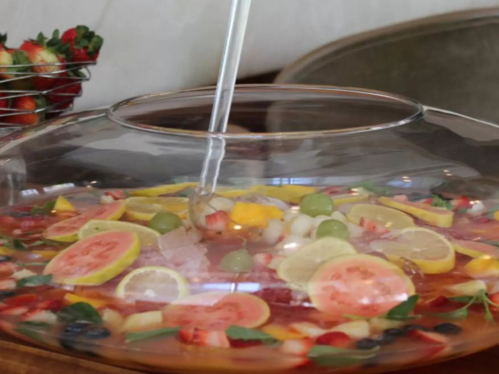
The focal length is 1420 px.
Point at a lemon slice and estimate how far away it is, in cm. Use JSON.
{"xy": [119, 225], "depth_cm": 108.4}
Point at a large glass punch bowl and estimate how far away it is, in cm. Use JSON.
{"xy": [268, 235], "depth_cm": 105.1}
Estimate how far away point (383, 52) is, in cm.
212.9
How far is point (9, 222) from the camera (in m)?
1.13
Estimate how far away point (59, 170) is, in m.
1.14
